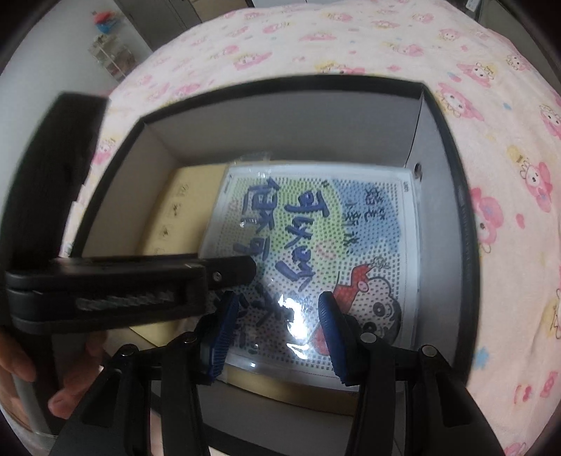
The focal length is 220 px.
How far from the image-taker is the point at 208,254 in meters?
0.173

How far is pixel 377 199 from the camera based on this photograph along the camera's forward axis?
149 millimetres

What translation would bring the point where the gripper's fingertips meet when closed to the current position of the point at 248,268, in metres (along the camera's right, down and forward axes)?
(-0.020, -0.018, 0.009)

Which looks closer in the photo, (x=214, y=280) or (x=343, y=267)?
(x=214, y=280)

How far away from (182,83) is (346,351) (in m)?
0.579

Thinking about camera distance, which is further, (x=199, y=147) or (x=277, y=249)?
(x=199, y=147)

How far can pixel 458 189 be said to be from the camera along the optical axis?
7.6cm

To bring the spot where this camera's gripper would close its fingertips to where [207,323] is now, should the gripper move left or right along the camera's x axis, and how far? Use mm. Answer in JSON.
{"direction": "left", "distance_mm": 32}

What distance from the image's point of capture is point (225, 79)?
1.052 feet

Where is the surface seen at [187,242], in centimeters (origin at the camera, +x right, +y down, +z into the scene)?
(-9.0, 0.3, 20.2)

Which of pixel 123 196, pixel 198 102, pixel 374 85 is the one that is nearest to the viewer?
pixel 374 85

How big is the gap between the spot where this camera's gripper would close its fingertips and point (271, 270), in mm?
27

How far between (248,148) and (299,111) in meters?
0.073

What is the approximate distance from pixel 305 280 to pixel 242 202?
8.6cm

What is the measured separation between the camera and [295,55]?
0.300 meters

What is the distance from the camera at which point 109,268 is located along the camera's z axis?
0.066m

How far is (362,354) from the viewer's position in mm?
71

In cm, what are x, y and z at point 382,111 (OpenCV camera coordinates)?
(8.4, -10.2, 13.6)

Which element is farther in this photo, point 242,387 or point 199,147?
point 199,147

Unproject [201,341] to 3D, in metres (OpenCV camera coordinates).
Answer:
(-0.030, 0.041, 0.075)

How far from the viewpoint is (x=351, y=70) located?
250 millimetres

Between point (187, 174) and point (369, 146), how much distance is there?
21.0 cm

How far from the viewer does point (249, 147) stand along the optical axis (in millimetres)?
212

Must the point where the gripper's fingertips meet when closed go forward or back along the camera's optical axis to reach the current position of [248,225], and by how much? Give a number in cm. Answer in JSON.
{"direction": "forward", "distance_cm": 4.3}

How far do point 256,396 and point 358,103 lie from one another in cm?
25.0

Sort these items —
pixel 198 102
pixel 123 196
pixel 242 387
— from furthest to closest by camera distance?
pixel 123 196 → pixel 198 102 → pixel 242 387

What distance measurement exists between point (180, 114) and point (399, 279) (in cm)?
24.9
